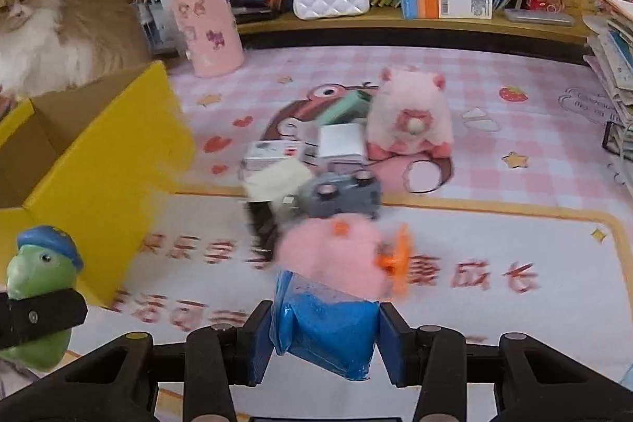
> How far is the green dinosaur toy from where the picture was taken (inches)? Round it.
Approximately 6 inches.
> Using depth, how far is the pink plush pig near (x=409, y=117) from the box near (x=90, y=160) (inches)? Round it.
Approximately 10 inches.
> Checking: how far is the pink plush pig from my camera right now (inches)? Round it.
Approximately 12 inches.
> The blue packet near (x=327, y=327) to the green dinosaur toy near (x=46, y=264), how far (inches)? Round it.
Approximately 6 inches.
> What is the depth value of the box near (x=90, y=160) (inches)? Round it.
Approximately 10 inches.
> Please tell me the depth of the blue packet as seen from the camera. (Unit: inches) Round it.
Approximately 5 inches.
